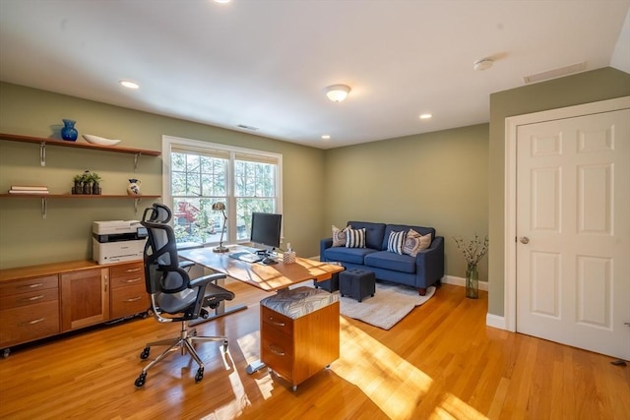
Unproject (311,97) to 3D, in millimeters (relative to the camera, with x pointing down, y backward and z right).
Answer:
(-1235, -3078, -38)

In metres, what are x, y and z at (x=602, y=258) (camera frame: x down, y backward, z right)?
(0.42, -2.43, 2.50)

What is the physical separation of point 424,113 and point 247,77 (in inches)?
91.7

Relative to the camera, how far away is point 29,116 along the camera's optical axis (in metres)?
2.82

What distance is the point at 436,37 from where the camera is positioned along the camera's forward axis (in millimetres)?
1953

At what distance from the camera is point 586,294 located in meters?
2.50

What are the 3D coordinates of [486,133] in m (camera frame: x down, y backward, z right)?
(-1.13, -4.12, 2.53)

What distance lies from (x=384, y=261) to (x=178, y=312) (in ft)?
9.48

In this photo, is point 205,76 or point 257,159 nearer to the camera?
point 205,76

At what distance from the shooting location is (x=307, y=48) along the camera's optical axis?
6.86 feet

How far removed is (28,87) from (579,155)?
531 cm

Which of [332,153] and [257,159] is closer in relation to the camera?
[257,159]

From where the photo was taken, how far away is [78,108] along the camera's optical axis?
10.2 feet

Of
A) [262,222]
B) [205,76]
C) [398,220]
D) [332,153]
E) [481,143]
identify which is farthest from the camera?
[332,153]

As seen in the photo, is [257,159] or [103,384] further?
[257,159]

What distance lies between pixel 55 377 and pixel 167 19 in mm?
2743

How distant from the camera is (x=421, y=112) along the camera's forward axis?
143 inches

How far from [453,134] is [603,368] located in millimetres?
3311

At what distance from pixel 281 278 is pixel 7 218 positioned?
2.86m

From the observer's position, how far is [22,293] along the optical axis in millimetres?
2500

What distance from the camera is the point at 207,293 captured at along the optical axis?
2.43 m

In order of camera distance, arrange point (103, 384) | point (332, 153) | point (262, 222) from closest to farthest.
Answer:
point (103, 384) < point (262, 222) < point (332, 153)

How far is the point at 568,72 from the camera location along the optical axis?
2.47 metres
